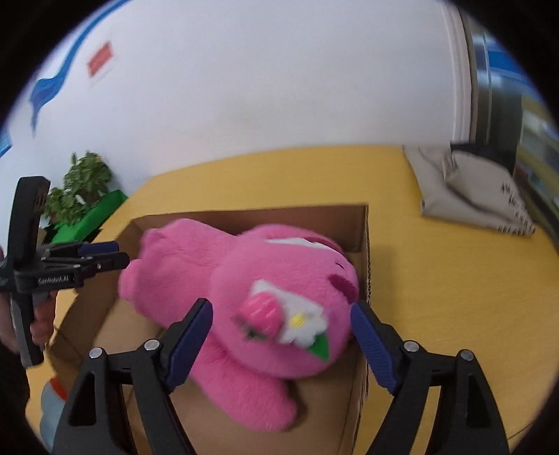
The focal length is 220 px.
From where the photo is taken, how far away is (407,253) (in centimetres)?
28.3

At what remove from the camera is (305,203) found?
428mm

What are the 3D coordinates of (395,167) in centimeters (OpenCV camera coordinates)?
(29.1, -18.8, 46.8)

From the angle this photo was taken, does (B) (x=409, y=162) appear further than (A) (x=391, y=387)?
Yes

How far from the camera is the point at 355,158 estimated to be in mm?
537

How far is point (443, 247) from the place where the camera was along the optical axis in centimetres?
27.1

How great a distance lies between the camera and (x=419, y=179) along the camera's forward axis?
14.45 inches

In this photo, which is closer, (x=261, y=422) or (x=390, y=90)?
(x=261, y=422)

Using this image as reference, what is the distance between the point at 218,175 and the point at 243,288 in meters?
0.572

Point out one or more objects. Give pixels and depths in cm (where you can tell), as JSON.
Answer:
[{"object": "box", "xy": [364, 252]}, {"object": "potted plant", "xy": [83, 178]}, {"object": "beige cloth bag", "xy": [471, 189]}, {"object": "white wall", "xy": [262, 87], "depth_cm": 54.3}, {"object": "yellow table", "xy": [436, 280], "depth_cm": 23.8}]

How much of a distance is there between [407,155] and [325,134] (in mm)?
270

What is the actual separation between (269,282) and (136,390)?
0.116 meters

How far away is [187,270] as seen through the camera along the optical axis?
21.7 centimetres

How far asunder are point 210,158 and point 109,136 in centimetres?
62.3

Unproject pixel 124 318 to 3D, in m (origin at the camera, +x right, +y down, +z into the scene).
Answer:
(-0.278, 0.136, 0.292)

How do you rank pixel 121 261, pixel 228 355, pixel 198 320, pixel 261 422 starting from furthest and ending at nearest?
1. pixel 121 261
2. pixel 228 355
3. pixel 261 422
4. pixel 198 320

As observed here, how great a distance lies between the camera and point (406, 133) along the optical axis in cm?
53.7

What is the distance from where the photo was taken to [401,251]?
288mm
